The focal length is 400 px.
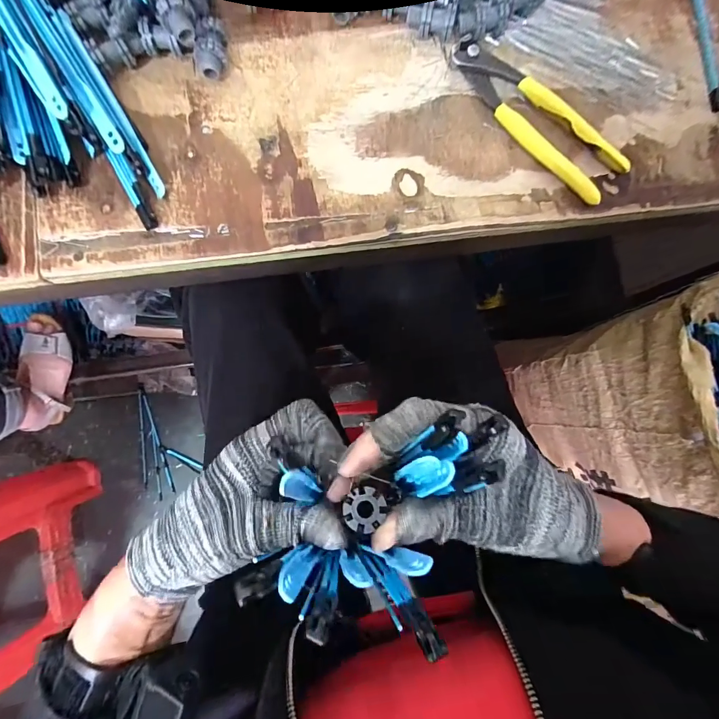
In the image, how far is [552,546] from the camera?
208 mm

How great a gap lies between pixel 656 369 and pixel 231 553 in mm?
483

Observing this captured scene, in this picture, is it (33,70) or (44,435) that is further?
(44,435)

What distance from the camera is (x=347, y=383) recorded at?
0.435m

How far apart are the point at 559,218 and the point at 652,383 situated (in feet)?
0.885

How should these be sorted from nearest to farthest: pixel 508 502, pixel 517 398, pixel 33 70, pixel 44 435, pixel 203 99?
pixel 508 502 → pixel 33 70 → pixel 203 99 → pixel 517 398 → pixel 44 435

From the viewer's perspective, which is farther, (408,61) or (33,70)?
(408,61)

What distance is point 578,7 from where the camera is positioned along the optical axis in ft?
1.112

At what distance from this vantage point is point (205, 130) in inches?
12.06

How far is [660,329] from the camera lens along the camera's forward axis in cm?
44.7

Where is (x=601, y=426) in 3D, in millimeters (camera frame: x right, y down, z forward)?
(328, 91, 538)

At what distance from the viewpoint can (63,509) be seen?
0.889m

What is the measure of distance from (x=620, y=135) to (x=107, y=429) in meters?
1.222

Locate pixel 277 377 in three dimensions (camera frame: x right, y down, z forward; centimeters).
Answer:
(-8.6, 1.9, 41.4)

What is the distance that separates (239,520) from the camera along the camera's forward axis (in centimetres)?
21.5

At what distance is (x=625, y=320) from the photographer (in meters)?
0.493

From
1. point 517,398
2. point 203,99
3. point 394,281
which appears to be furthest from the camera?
point 517,398

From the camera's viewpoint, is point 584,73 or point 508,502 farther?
point 584,73

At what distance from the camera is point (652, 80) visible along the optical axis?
32.8 centimetres

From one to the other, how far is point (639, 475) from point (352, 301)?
16.60 inches

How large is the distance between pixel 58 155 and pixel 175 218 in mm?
87

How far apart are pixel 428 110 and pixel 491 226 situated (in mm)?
108

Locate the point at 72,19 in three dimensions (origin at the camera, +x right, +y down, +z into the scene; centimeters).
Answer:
(-20.7, -24.5, 28.7)
